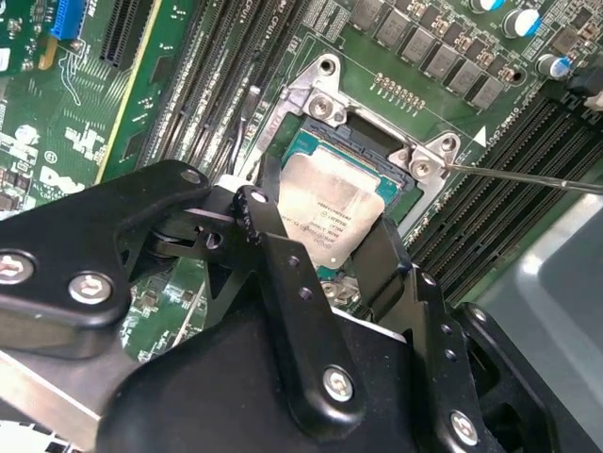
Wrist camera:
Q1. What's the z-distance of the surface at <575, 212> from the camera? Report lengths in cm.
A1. 15.9 cm

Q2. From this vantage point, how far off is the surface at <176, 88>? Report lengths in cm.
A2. 13.9 cm

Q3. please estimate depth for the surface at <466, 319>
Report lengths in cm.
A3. 11.0 cm

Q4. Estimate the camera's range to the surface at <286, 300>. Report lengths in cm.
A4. 7.4 cm

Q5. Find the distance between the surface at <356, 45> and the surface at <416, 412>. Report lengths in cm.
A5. 11.8 cm

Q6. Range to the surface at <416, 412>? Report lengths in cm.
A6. 7.2 cm

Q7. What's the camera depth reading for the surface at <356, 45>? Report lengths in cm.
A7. 13.3 cm

